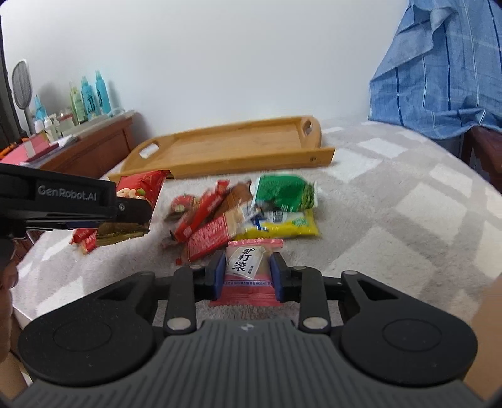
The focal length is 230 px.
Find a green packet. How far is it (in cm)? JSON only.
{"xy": [288, 193], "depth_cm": 21.8}
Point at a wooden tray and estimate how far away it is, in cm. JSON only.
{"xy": [283, 142], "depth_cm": 41.0}
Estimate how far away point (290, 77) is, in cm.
65.4
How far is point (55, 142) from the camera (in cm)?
50.3
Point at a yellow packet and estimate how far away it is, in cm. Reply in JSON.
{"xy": [278, 224], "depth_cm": 21.0}
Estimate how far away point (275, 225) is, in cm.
21.0
